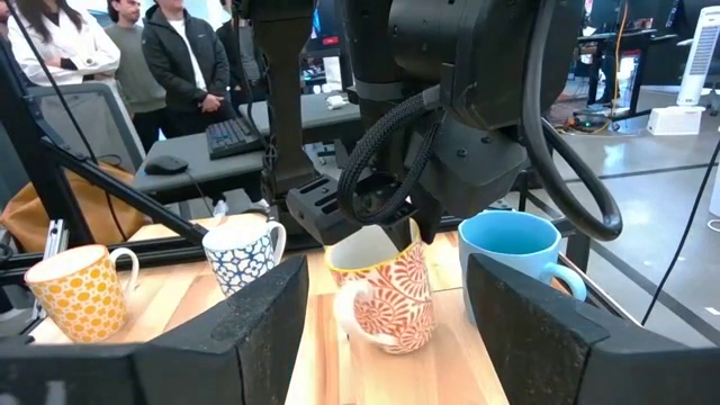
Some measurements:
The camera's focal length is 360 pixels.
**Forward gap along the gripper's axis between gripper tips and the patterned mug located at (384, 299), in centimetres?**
Something like 16.0 centimetres.

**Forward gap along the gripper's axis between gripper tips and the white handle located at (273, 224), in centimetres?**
Something like 35.7 centimetres.

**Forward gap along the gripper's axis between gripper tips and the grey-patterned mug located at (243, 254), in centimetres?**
Something like 29.6 centimetres.

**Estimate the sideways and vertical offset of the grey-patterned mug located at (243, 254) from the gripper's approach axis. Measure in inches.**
Go 6.0 inches left and 6.3 inches down.

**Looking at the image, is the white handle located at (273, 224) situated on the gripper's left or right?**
Going by the photo, left.

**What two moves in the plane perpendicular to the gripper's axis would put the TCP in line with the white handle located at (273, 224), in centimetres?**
Move the gripper 12.6 centimetres left and 14.6 centimetres down.

